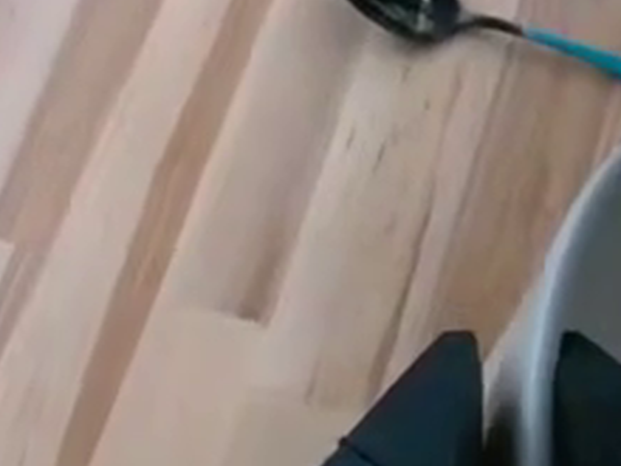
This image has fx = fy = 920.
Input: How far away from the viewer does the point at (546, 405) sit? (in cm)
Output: 9.3 cm.
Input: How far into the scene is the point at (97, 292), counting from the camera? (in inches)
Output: 14.3 in.
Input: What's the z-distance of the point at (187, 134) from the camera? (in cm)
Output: 38.8 cm.
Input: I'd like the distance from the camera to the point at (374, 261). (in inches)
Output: 14.3 in.
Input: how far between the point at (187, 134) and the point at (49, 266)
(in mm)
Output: 76 mm.
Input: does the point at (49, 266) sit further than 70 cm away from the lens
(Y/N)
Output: N.
